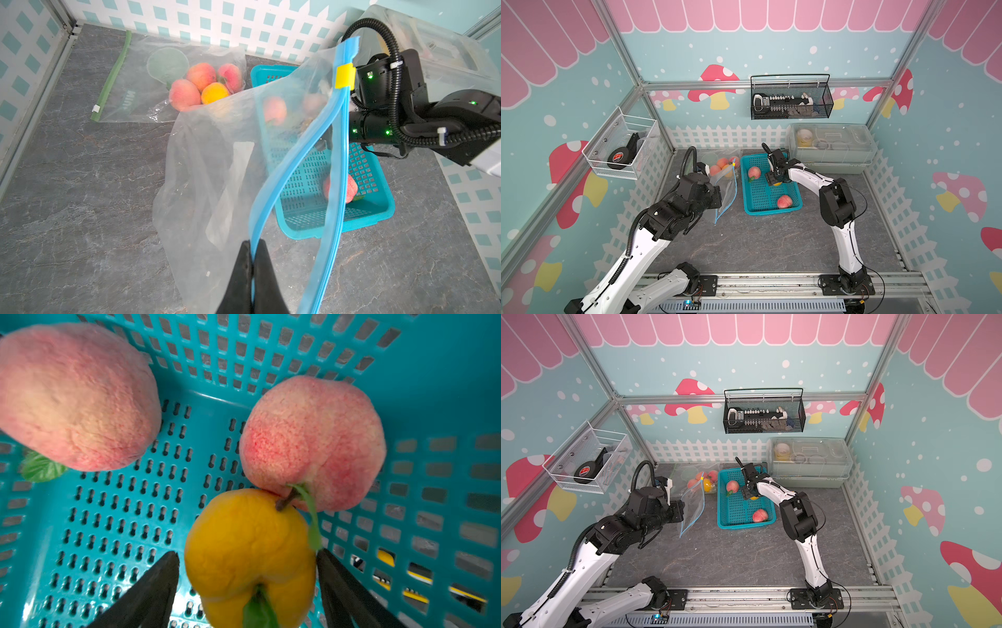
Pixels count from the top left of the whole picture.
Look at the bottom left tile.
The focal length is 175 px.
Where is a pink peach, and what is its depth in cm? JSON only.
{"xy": [312, 441], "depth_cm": 7.6}
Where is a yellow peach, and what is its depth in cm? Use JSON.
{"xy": [248, 545], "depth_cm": 7.7}
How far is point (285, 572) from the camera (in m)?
0.078
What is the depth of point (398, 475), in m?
0.093
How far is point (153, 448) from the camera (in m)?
0.140
